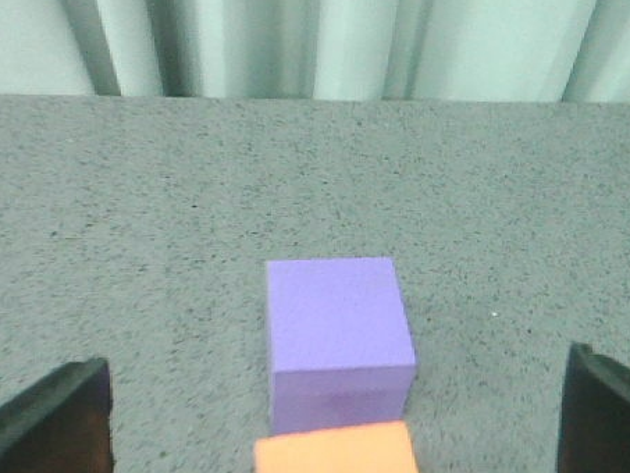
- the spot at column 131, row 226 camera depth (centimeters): 40.8
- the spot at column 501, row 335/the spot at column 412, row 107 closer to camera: spot at column 501, row 335
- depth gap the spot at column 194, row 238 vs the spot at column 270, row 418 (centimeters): 8.9
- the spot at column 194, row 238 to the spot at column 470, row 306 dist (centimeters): 16.5
